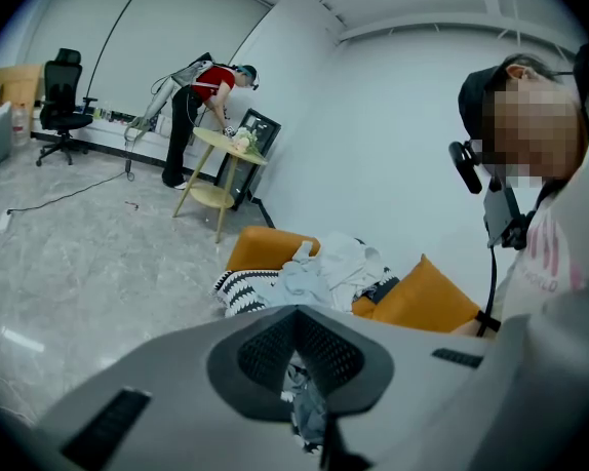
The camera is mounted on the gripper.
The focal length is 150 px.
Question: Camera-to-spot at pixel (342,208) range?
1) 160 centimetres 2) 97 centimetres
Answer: 2

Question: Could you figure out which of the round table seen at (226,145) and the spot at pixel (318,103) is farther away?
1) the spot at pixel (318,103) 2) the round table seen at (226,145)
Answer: 1

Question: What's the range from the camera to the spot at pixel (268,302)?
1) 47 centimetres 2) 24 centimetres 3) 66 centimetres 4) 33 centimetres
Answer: 1

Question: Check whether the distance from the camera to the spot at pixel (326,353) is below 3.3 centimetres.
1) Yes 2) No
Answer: 2

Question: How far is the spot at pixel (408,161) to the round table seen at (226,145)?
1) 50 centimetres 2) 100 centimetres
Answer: 2

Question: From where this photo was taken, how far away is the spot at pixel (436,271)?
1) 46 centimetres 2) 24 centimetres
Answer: 1

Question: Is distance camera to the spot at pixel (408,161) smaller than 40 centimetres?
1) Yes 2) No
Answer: 2

